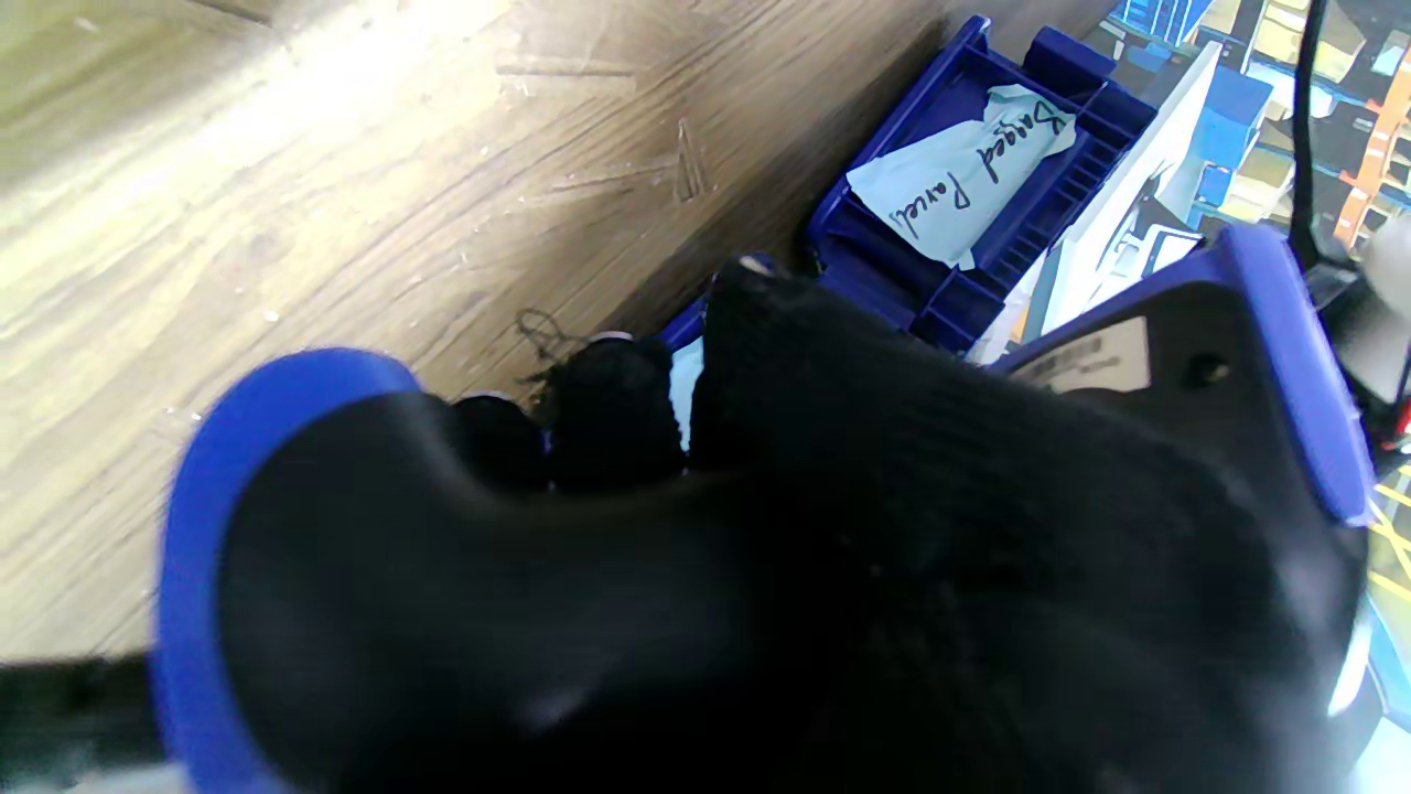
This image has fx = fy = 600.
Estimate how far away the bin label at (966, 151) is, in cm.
40.7
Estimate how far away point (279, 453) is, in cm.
6.8
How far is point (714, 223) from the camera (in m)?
0.32
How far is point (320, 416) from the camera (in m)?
0.07
